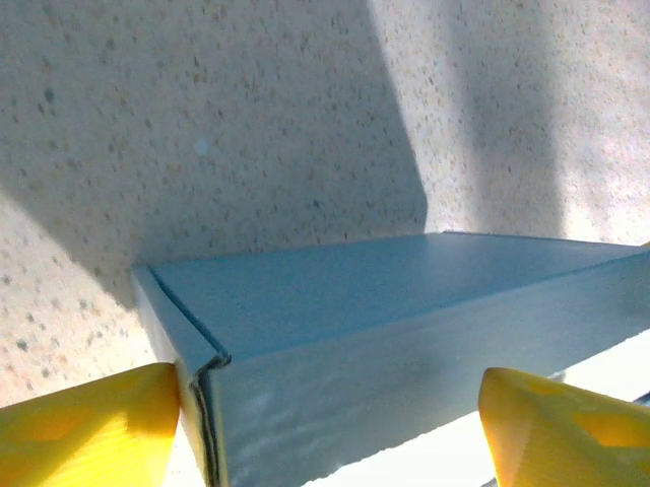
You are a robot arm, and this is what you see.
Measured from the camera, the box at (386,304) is 4 inches away.
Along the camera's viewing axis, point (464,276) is 5 inches out.
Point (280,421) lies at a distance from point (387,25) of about 10 inches.
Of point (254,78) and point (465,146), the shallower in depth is point (254,78).
